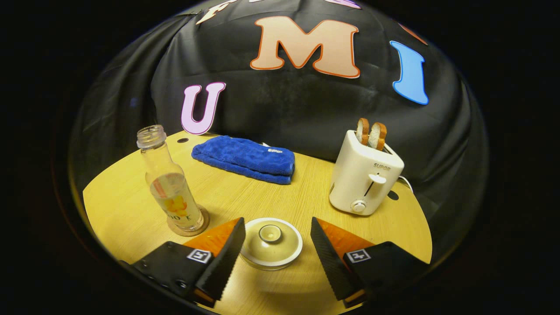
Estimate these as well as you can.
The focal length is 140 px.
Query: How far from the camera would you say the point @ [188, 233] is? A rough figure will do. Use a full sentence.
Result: The point @ [188, 233] has a depth from the camera of 7 inches.
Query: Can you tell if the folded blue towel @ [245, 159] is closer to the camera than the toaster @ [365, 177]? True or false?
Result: False
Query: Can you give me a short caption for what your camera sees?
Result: A gripper reaches over a wooden table set with several household items, in front of a dark cloth decorated with letters.
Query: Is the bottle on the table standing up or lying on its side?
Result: Standing upright
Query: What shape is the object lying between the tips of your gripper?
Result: It is round, with a small round knob in the middle.
